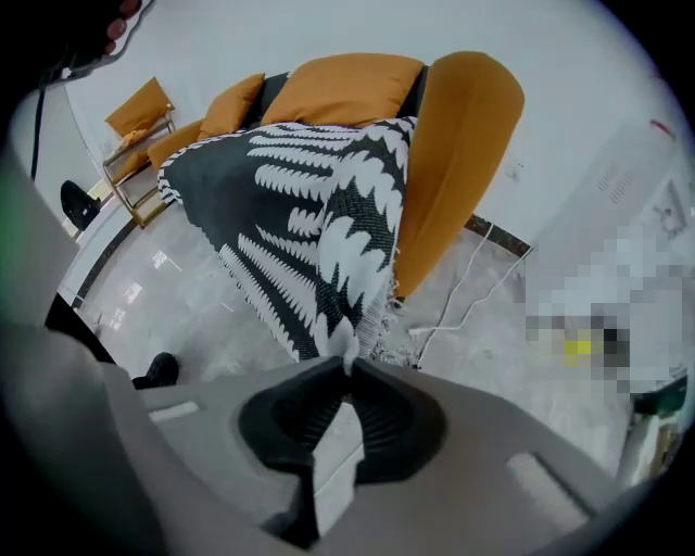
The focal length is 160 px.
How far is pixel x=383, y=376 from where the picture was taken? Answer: 3 in
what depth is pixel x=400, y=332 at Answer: 17 in
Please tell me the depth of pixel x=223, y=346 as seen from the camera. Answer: 16 in
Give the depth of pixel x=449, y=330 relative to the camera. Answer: 18 in
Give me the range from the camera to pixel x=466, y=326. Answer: 18 in
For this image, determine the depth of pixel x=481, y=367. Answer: 16 in
